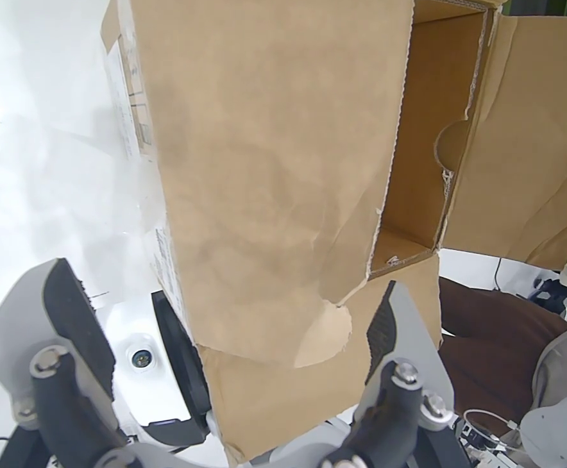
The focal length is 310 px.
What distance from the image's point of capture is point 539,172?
305 mm

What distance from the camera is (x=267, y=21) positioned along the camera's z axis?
0.385ft

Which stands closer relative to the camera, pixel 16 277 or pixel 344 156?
pixel 344 156

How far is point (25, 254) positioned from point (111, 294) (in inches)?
4.01

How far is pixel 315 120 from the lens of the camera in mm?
135

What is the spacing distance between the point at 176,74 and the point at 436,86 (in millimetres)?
311

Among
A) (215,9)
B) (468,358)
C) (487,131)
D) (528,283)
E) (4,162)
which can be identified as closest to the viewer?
(215,9)

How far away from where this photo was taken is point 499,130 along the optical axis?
1.040 feet

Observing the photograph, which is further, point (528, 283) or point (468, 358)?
point (528, 283)

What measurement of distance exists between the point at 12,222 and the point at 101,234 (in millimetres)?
82

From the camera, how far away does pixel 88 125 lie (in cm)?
27.3

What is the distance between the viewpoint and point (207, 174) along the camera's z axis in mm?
133

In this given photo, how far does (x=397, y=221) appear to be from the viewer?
41.4 cm

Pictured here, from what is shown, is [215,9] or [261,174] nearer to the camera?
[215,9]

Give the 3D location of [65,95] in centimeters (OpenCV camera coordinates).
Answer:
(-19.4, -12.7, 25.5)

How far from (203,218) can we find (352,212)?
70 mm

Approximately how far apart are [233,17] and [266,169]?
56 mm

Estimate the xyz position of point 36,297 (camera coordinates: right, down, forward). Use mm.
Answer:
(-75, 19, 80)

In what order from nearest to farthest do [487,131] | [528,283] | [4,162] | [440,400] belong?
[440,400] < [4,162] < [487,131] < [528,283]

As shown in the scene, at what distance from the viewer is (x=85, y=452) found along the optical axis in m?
0.05

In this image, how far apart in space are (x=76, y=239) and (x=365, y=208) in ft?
0.96

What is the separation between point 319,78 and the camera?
13.0cm

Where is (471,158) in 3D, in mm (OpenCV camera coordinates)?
(185, -74, 338)
